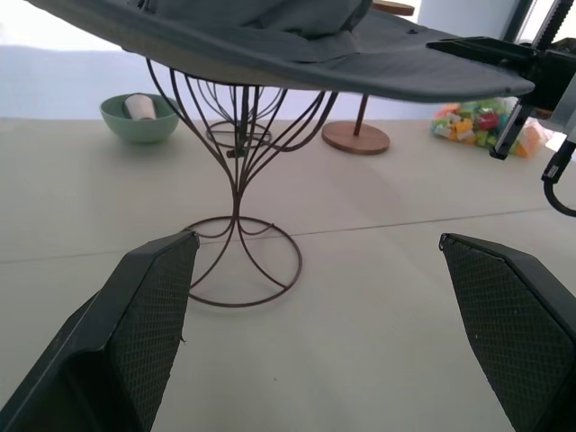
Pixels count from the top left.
- The surface at (362, 237) or the surface at (149, 300): which one is farther away from the camera?
A. the surface at (149, 300)
B. the surface at (362, 237)
- B
- How far away does the surface at (484, 319) sit from the point where this was shot?
A. 40.8 cm
B. 23.9 cm
C. 14.0 cm
D. 8.2 cm
- D
- Find the distance between the surface at (561, 328) and the surface at (535, 333). [centimetres]
- 0.6 cm
- What's the depth of the surface at (561, 328) in this frame?
A. 6.1 cm
B. 2.0 cm
C. 3.5 cm
- A
- I'd like the distance from the camera to the surface at (513, 278).
A. 4.0 cm
B. 7.3 cm
- B
